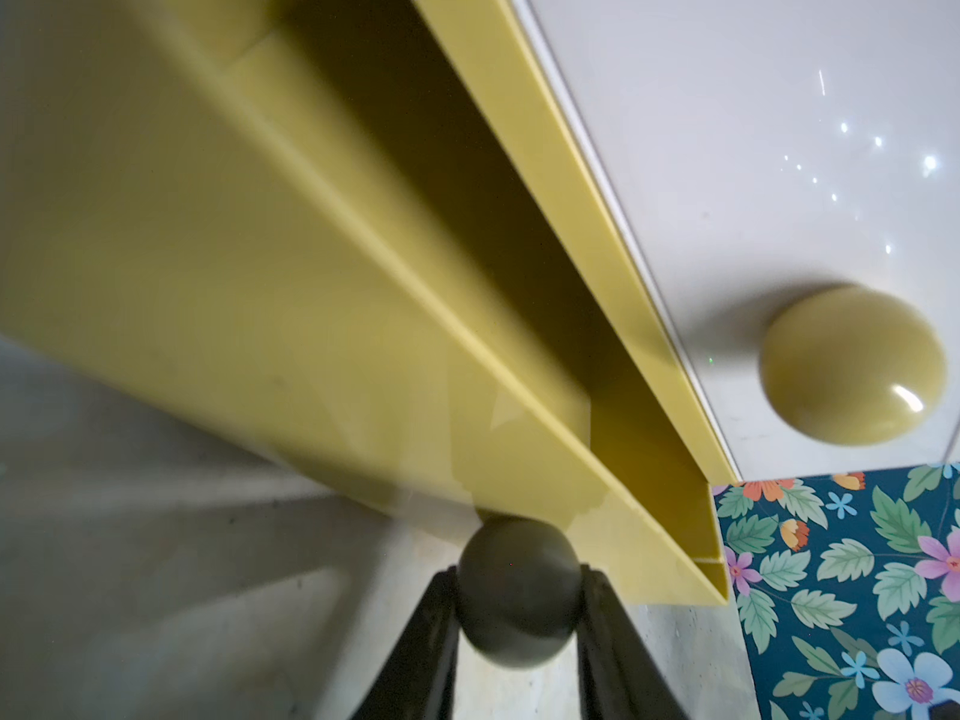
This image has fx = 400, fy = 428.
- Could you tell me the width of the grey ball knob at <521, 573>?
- My estimate is 2.5 cm.
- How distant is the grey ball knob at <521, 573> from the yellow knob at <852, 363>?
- My estimate is 7.1 cm.
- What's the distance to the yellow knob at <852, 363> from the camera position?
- 7.0 cm, roughly.
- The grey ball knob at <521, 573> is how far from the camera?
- About 8.1 cm.
